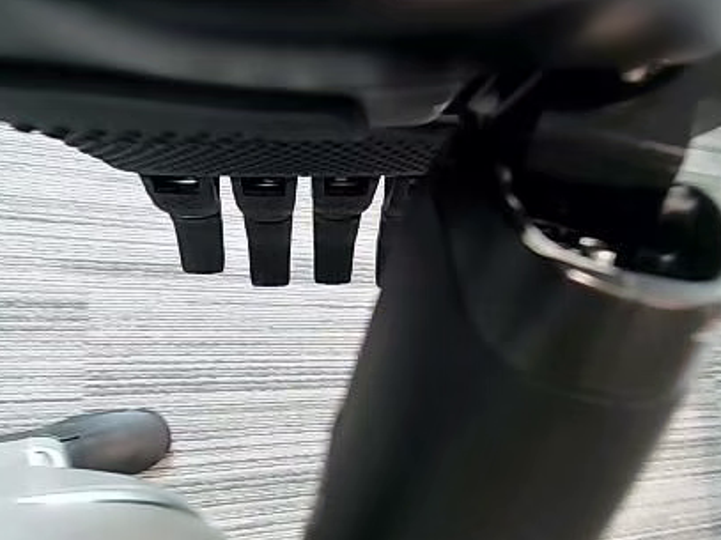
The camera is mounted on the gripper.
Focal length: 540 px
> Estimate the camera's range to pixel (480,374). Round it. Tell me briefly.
6cm, roughly.
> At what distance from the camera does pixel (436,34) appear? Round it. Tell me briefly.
Approximately 5cm.
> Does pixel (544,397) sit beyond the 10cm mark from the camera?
nope
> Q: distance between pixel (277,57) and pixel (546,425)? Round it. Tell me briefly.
Just about 5cm.
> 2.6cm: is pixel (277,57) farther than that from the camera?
yep
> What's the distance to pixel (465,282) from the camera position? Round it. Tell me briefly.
Roughly 6cm.
